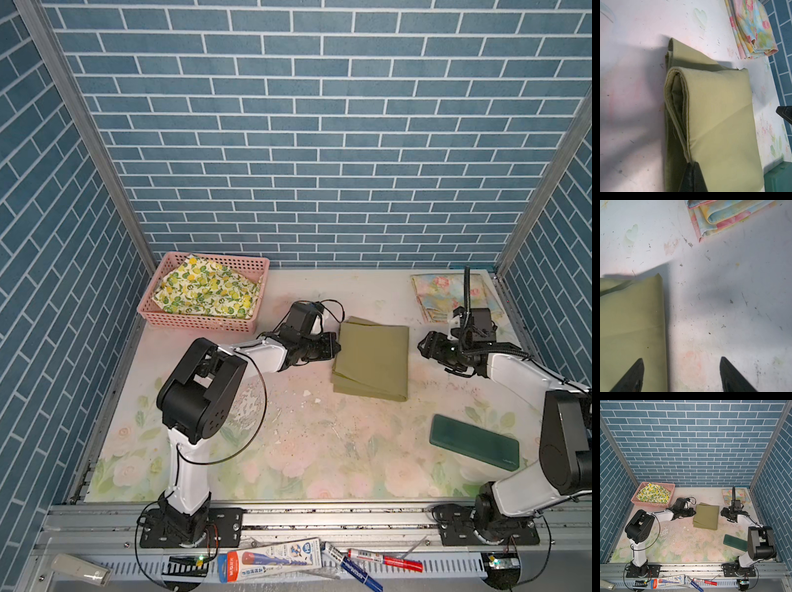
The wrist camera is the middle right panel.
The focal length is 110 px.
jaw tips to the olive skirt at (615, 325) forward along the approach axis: 6.6cm
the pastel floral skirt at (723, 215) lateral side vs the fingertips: right
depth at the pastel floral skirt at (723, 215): 13.8cm
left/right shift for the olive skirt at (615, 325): left by 9.4cm
